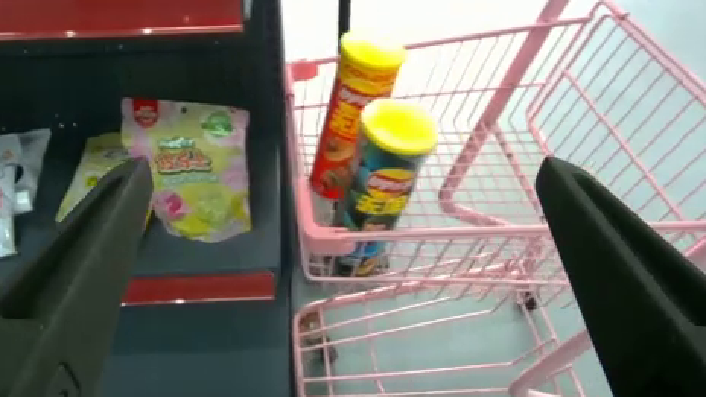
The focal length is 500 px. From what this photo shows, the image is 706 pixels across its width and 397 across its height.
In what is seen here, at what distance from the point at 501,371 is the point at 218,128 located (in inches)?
33.91

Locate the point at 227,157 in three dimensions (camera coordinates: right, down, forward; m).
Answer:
(-0.161, -0.052, 0.622)

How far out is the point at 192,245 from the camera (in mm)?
699

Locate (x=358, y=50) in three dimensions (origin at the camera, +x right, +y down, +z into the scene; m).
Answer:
(0.004, -0.152, 0.515)

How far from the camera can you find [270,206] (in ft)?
2.464

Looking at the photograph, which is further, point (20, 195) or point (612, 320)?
point (20, 195)

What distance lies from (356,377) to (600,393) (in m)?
0.540

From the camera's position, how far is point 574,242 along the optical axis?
110 mm

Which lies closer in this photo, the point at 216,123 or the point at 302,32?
the point at 216,123

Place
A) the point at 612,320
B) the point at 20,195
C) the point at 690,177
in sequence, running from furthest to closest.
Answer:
1. the point at 690,177
2. the point at 20,195
3. the point at 612,320

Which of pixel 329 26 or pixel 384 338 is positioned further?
pixel 329 26

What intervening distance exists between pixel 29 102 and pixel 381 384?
86.2 centimetres

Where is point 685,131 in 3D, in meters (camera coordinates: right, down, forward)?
(1.125, -0.230, 1.826)

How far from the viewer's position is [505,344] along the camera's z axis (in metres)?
1.191

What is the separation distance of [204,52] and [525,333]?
95.3 cm

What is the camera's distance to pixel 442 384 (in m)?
1.117

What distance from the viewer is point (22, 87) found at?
0.745 meters

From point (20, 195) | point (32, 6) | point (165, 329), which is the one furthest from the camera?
point (165, 329)

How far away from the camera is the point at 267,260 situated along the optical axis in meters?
0.694

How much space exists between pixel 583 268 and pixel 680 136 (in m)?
2.014

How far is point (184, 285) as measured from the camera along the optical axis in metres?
0.680

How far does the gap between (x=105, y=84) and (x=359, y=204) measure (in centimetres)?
52.2

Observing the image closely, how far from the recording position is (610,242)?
97mm
